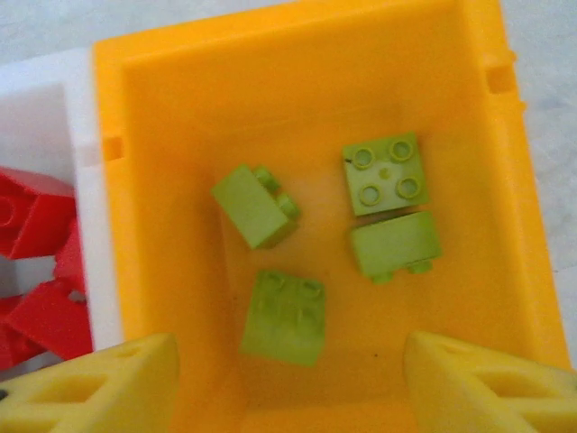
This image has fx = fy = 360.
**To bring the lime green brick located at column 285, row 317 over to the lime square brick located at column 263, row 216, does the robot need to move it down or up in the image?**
up

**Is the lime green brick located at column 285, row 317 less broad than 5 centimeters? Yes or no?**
yes

